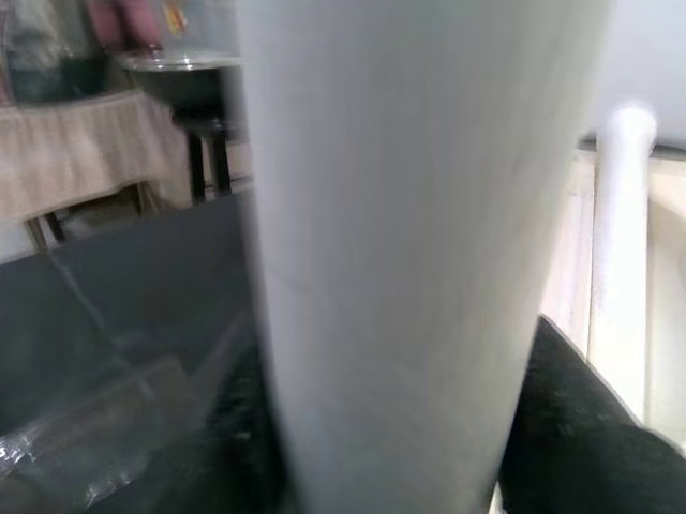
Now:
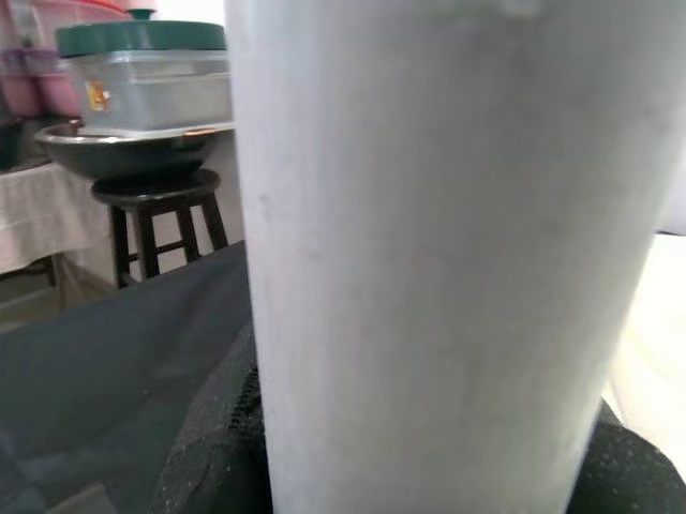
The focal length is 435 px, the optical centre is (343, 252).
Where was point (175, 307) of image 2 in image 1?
[236, 225]
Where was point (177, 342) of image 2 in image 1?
[236, 255]
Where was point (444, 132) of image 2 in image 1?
out of view
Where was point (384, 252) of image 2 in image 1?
out of view
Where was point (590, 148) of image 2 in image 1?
out of view
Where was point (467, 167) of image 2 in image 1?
out of view
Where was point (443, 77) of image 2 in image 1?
out of view
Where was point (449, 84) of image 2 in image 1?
out of view
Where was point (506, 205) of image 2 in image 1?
out of view
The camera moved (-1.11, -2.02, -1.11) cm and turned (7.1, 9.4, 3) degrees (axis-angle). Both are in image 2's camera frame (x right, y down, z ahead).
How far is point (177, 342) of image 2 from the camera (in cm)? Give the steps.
Match in image 1: (236, 255)
Lens distortion: small
Without the rotation = (236, 255) rotated by (-7.1, -9.4, -3) degrees = (157, 319)
Parallax in y = 319 − 342 = -23 px
Pixels from centre = 319 − 252 = 67 px
Depth = (focal length × move down − pixels from centre × move ahead) ÷ parallax = (435 × (-2.02) − 67 × (-1.11)) ÷ (-23) = (-878.7 − (-74.37)) ÷ (-23) = -804.33 ÷ (-23) = 35.0 cm
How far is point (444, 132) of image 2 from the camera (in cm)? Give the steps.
Match in image 1: out of view, so can't triangulate
Estimated depth ≈ 4.2 cm
